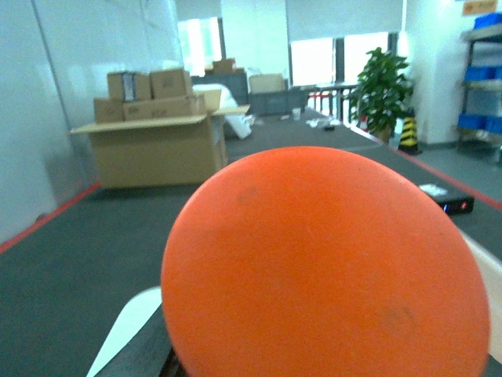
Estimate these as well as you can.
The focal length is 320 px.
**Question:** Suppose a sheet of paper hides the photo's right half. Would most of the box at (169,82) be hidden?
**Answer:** no

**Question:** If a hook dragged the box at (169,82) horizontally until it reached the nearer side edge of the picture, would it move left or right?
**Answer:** left

